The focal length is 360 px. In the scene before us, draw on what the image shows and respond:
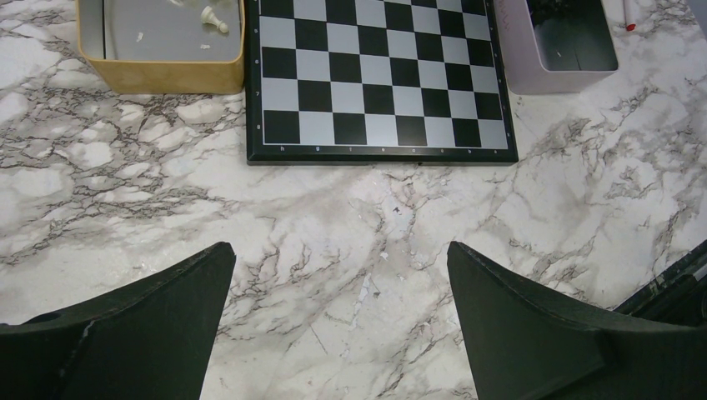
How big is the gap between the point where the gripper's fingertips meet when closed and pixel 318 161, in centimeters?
19.3

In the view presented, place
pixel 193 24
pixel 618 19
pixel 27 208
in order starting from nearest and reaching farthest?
pixel 27 208 < pixel 193 24 < pixel 618 19

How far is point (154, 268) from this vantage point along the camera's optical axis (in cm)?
29.2

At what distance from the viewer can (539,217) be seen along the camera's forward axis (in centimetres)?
40.3

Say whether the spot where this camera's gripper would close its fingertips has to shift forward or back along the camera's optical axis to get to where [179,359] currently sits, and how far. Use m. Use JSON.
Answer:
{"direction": "back", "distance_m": 0.046}

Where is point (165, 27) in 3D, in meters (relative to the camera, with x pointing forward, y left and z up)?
(0.326, 0.175, 0.162)

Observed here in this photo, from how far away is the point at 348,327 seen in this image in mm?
325

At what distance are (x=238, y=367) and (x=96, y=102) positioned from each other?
252mm

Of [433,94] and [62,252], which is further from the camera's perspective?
[433,94]

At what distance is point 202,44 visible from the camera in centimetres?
33.2

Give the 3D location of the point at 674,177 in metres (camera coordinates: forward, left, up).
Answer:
(0.473, -0.420, 0.036)

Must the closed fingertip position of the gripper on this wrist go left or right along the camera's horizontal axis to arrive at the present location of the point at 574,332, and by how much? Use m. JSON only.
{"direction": "right", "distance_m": 0.046}

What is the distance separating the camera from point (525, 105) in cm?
42.7

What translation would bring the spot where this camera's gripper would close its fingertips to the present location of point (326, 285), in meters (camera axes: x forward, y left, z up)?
(0.178, 0.020, -0.055)

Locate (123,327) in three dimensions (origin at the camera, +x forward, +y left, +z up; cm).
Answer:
(7.8, 5.1, -2.7)

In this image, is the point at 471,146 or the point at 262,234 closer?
the point at 262,234

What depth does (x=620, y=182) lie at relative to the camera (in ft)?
1.462

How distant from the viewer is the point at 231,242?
12.26 inches

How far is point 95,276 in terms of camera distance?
280 millimetres

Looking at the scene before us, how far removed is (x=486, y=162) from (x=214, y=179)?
0.271 meters

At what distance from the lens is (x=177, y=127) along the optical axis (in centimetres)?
31.6

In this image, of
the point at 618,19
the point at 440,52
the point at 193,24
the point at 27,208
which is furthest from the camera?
the point at 618,19

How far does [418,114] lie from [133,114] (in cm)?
26.2

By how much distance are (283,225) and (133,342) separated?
245 millimetres

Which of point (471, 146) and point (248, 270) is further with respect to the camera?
point (471, 146)

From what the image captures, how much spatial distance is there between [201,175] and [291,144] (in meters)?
0.083

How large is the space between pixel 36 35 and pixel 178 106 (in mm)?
123
